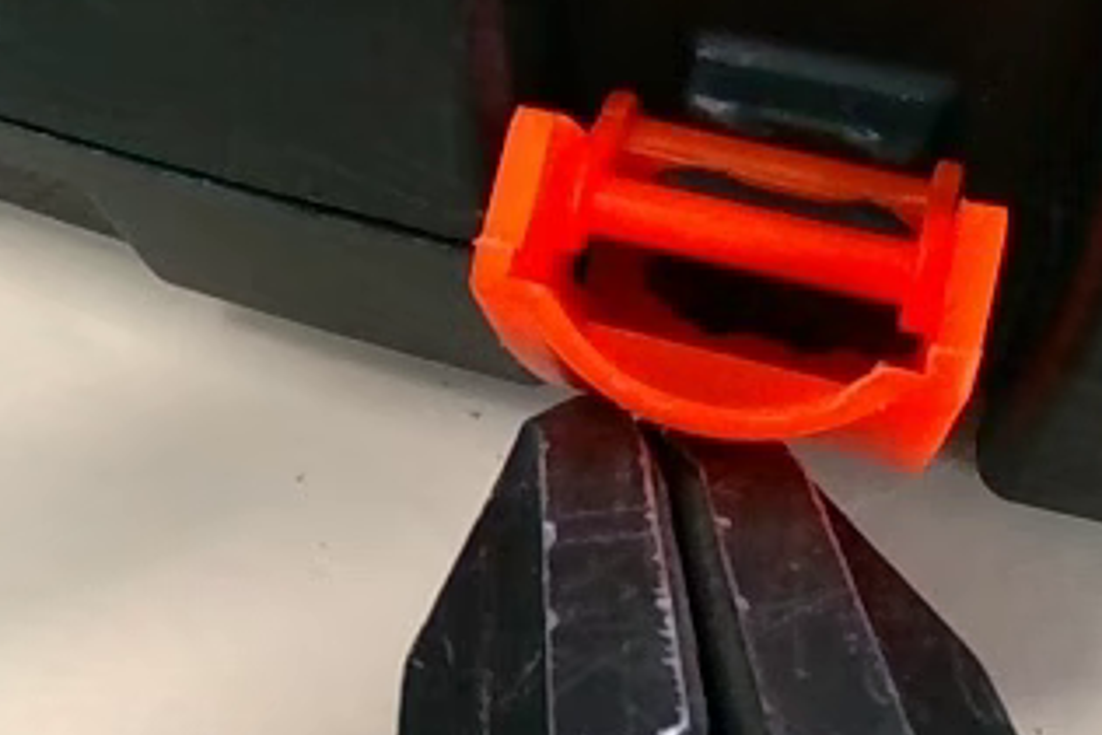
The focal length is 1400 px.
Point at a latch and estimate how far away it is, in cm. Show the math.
Pixel: (739, 271)
Endpoints: (484, 227), (987, 334)
Size in pixels = sqrt((987 - 484)^2 + (334 - 227)^2) = 514 px
True size ≈ 2.7 cm
Distance from the camera = focal length * true size / size in pixels = 1400 * 2.7 / 514 = 7.4 cm
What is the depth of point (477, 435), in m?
0.118
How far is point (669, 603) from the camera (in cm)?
6.9
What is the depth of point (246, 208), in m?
0.103
